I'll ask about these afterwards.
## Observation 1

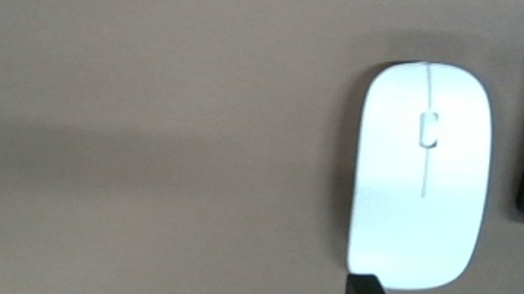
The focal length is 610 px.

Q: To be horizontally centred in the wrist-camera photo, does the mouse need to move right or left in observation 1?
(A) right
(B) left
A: B
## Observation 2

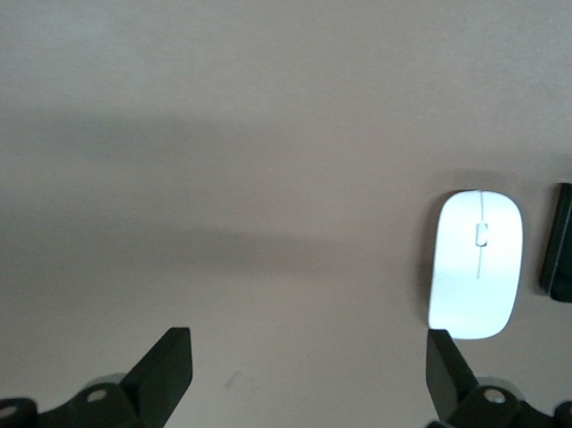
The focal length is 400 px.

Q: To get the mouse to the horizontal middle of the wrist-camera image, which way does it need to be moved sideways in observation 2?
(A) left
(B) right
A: A
